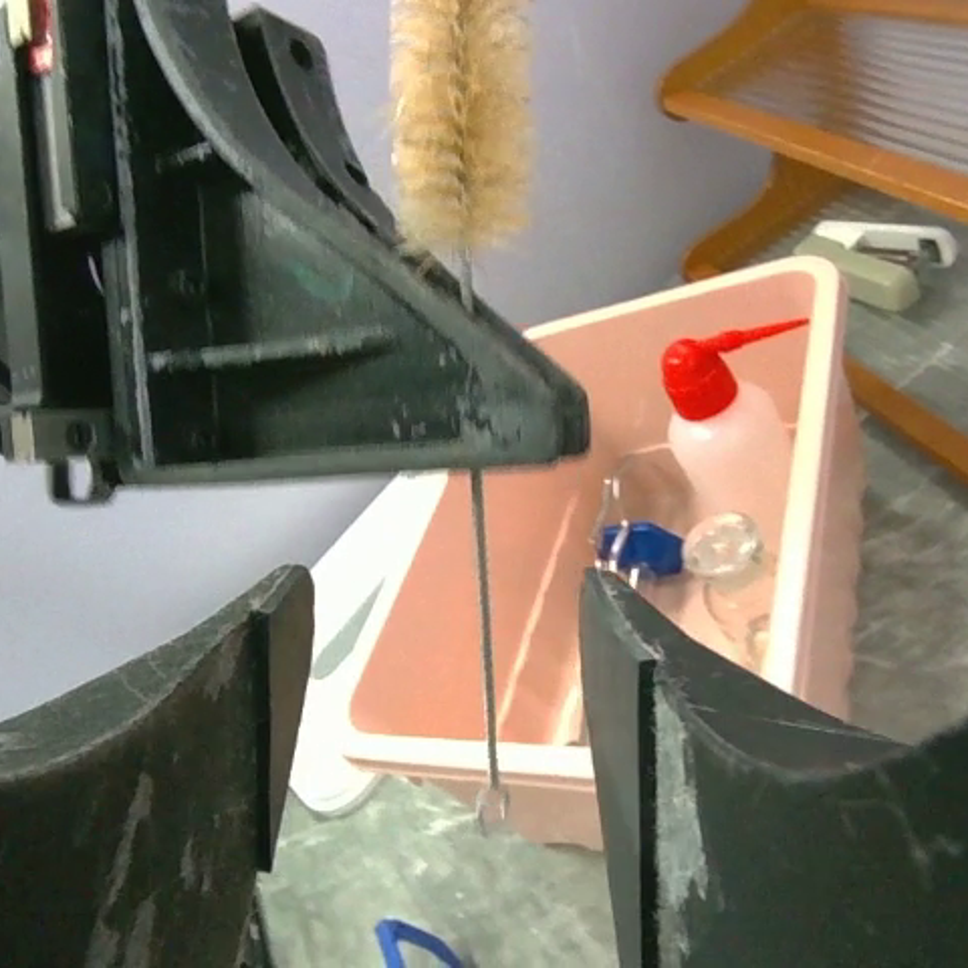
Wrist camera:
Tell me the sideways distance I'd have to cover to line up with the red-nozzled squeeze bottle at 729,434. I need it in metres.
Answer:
Right: 0.133 m
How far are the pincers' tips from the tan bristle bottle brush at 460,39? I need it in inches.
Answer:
3.7 in
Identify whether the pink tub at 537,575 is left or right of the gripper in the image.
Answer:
Right
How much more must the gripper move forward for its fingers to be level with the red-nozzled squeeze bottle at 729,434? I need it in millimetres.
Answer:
226 mm
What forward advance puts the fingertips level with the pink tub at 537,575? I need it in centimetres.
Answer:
22.1 cm
